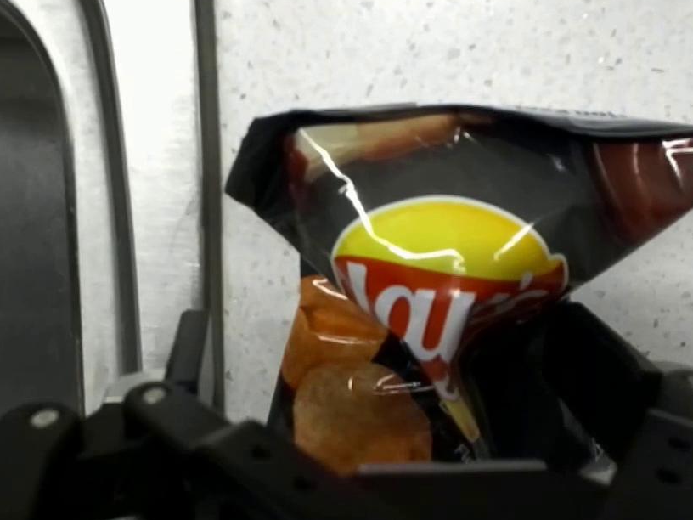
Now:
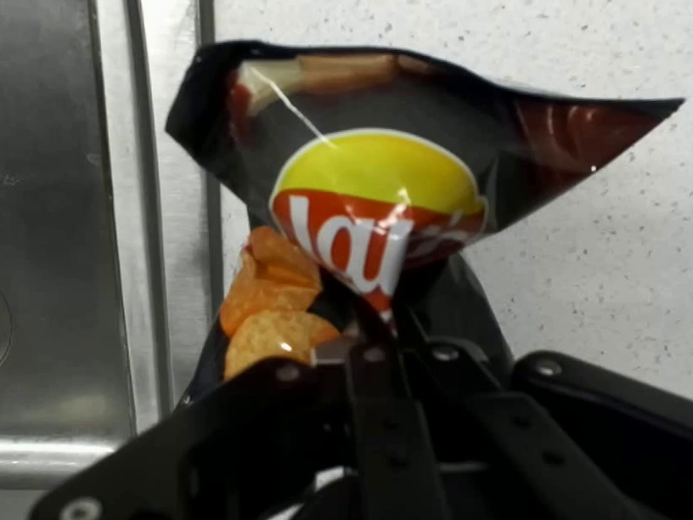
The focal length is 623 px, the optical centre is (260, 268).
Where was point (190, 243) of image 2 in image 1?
hidden
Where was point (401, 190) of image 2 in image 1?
moved
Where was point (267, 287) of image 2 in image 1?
moved
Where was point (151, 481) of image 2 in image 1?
on the gripper
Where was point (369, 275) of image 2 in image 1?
moved
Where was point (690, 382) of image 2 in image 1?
out of view
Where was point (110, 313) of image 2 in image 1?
hidden
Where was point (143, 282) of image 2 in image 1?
out of view
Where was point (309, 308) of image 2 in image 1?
moved
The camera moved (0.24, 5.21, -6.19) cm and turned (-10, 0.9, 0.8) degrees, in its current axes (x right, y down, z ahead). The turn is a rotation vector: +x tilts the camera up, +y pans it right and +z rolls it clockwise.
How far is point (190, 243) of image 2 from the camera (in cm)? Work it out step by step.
Same point in image 1: hidden, so can't triangulate
Depth by eye: about 29.6 cm
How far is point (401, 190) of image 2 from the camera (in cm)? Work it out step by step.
Same point in image 1: it moved, so can't triangulate
Depth by eye: about 13.0 cm
